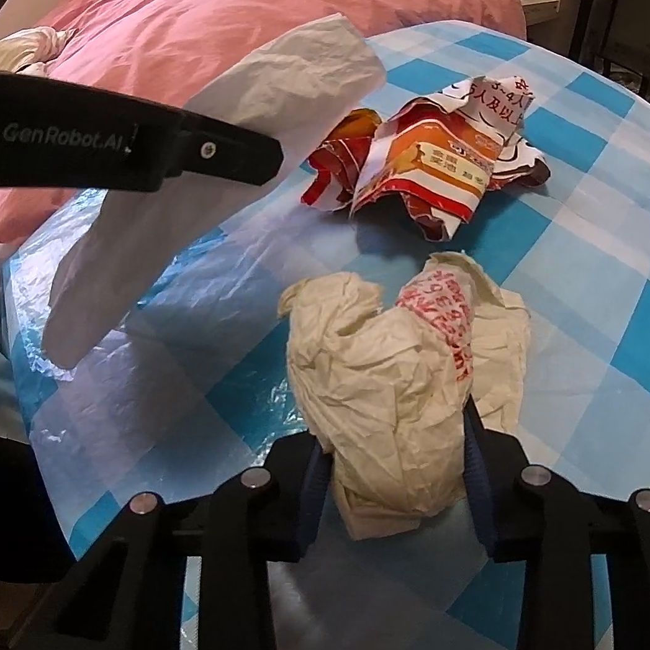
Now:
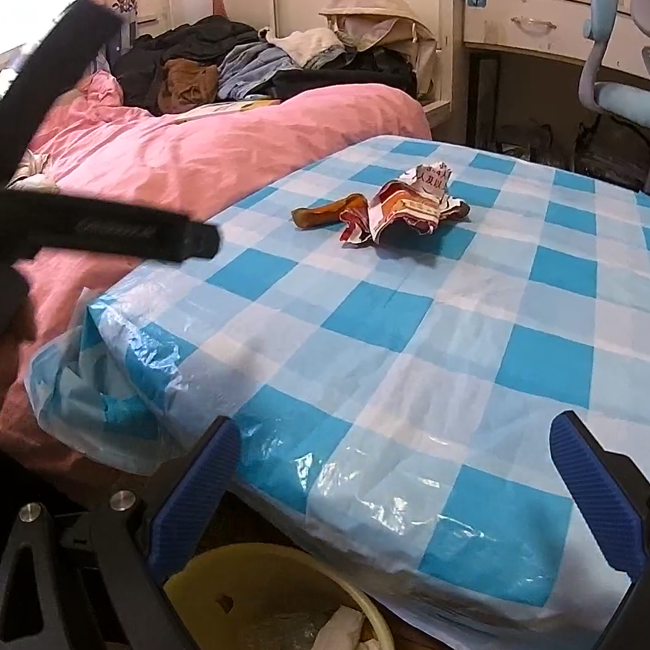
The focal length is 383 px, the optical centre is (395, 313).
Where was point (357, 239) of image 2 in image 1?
[330, 203]
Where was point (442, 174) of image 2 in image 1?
[516, 100]
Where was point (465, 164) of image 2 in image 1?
[561, 84]
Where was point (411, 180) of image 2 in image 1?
[460, 100]
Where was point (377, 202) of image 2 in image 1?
[391, 130]
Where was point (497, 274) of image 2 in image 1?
[558, 338]
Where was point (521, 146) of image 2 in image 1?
[632, 71]
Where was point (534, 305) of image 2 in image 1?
[599, 438]
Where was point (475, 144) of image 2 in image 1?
[580, 57]
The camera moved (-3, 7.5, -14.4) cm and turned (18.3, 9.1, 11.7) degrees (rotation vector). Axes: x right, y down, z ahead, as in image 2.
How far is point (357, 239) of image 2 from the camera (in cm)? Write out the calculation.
In image 1: (330, 203)
Lens distortion: small
With the camera's turn undone = (330, 203) rotated by (-18.3, -9.1, -11.7) degrees = (259, 347)
Parallax in y = 347 - 239 = 108 px
Pixels from centre = 347 - 313 = 34 px
Depth = (focal length · move down - pixels from centre · move ahead) / parallax = (383 · 7.5 - 34 · (-14.4)) / 108 = (2872.5 - (-489.6)) / 108 = 3362.1 / 108 = 31.1 cm
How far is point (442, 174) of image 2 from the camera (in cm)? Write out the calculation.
In image 1: (516, 100)
Lens distortion: too large to triangulate
Estimated depth ≈ 37.0 cm
